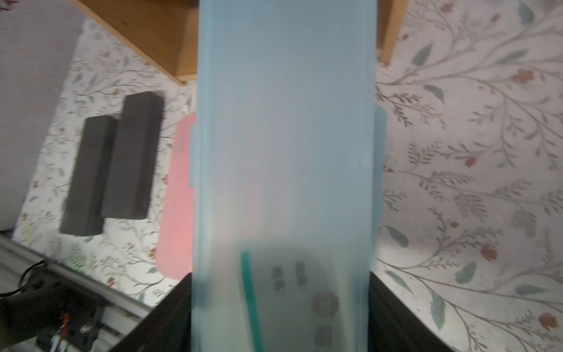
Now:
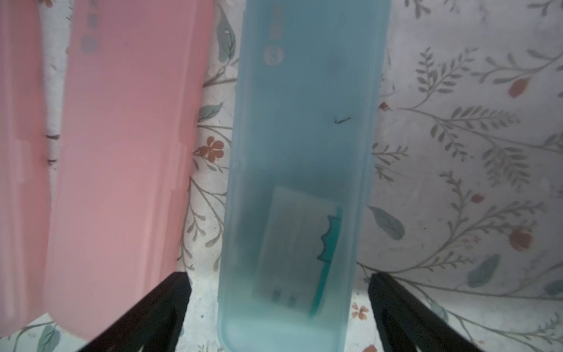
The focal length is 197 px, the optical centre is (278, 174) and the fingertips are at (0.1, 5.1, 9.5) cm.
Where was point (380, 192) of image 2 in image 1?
[391, 217]
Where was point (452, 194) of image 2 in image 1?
[437, 221]
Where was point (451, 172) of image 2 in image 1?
[435, 208]
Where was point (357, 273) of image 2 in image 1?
[378, 266]
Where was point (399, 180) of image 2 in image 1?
[402, 211]
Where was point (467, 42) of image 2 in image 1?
[435, 138]
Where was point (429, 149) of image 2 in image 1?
[419, 194]
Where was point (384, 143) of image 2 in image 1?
[391, 190]
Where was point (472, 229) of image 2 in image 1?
[454, 244]
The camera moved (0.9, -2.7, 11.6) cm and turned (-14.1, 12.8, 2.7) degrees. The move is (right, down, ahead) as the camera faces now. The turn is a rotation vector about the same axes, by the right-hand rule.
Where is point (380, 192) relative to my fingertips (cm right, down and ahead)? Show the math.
Same point in image 1: (391, 217)
Lens distortion: small
Without the rotation = (391, 217) rotated by (14.1, -12.8, -2.7) degrees = (337, 162)
Parallax in x = 337 - 380 = -43 px
Pixels from centre = 337 - 278 = 59 px
Depth = (focal length * move right - pixels from centre * move ahead) / parallax = (197 * 0.9 - 59 * 11.6) / (-43) = (177.3 - 684.4) / (-43) = -507.1 / (-43) = 11.8 cm
Right of the camera = (x - centre x) * depth / focal length = (380 - 278) * 11.8 / 197 = 6.1 cm
Down from the camera = (y - centre y) * depth / focal length = (192 - 174) * 11.8 / 197 = 1.1 cm
From the fingertips = (right, down, depth) - fingertips = (6.1, 1.1, 11.8) - (0.1, 5.1, 9.5) = (6.0, -4.0, 2.3) cm
Between the fingers? no
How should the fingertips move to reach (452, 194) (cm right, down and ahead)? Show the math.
Same point in image 1: (437, 221)
Lens distortion: small
Without the rotation = (437, 221) rotated by (14.1, -12.8, -2.7) degrees = (373, 163)
Parallax in x = 373 - 452 = -79 px
Pixels from centre = 373 - 278 = 95 px
Depth = (focal length * move right - pixels from centre * move ahead) / parallax = (197 * 0.9 - 95 * 11.6) / (-79) = (177.3 - 1102) / (-79) = -924.7 / (-79) = 11.7 cm
Right of the camera = (x - centre x) * depth / focal length = (452 - 278) * 11.7 / 197 = 10.3 cm
Down from the camera = (y - centre y) * depth / focal length = (194 - 174) * 11.7 / 197 = 1.2 cm
From the fingertips = (right, down, depth) - fingertips = (10.3, 1.2, 11.7) - (0.1, 5.1, 9.5) = (10.2, -3.9, 2.2) cm
Between the fingers? no
